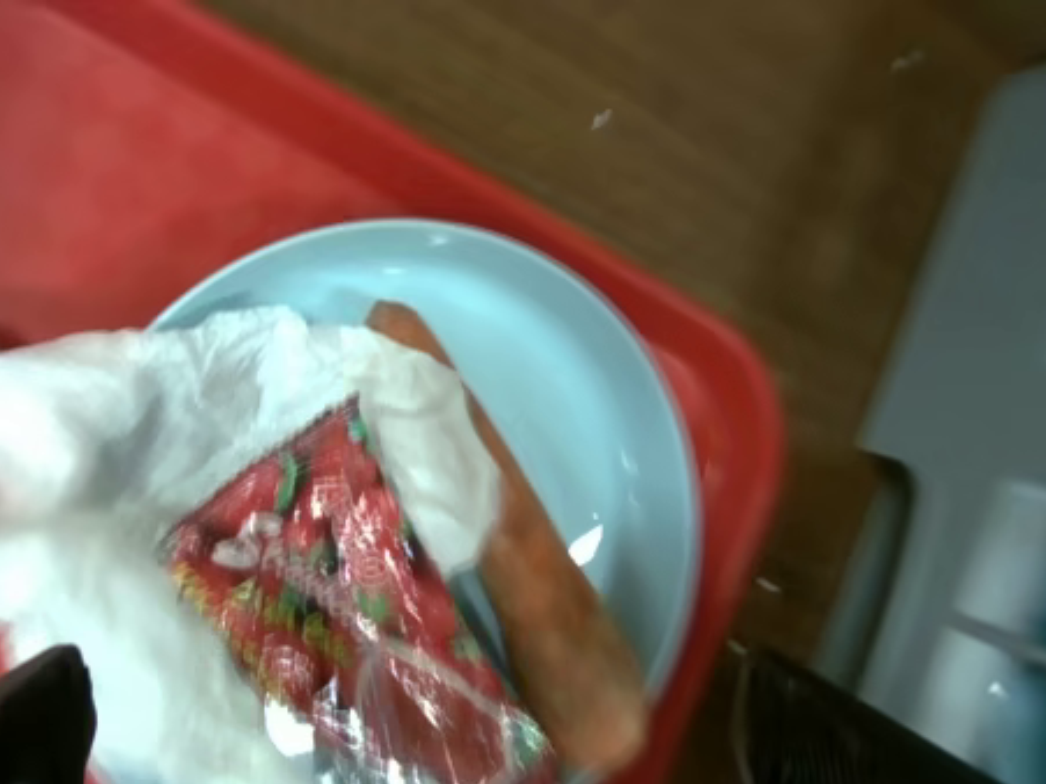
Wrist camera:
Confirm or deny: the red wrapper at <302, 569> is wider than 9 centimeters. no
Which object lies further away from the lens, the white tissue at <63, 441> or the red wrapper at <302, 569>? The red wrapper, it's more distant.
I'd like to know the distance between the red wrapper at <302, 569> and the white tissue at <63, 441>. I get 60 millimeters.
